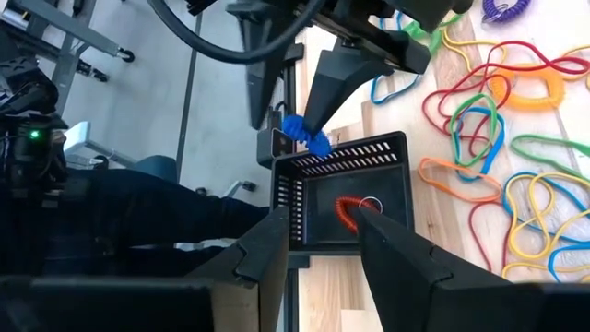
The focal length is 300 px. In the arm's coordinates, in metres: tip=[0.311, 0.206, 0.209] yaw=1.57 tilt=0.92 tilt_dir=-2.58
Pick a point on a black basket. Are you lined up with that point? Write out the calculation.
Black basket: pixel (363, 171)
Going straight down, the gripper lands at: (441, 260)
Gap right in the image ≈ -0.067 m
Gap up in the image ≈ 0.102 m
Image right, in the arm's axes = (cos(yaw), sin(yaw)) = (cos(1.57), sin(1.57)) = (0.001, 1.000)
Image up, in the arm's axes = (-sin(yaw), cos(yaw)) = (-1.000, 0.001)
Move = gap right · image right + gap up · image up = -0.067 · (0.001, 1.000) + 0.102 · (-1.000, 0.001) = (-0.102, -0.067) m
New position = tip + move = (0.311, 0.206) + (-0.102, -0.067) = (0.209, 0.139) m
Length of the move = √((-0.102)² + (-0.067)²) = 0.122 m
Lined up (within 0.02 m)? 0.122 ≥ 0.02, so no
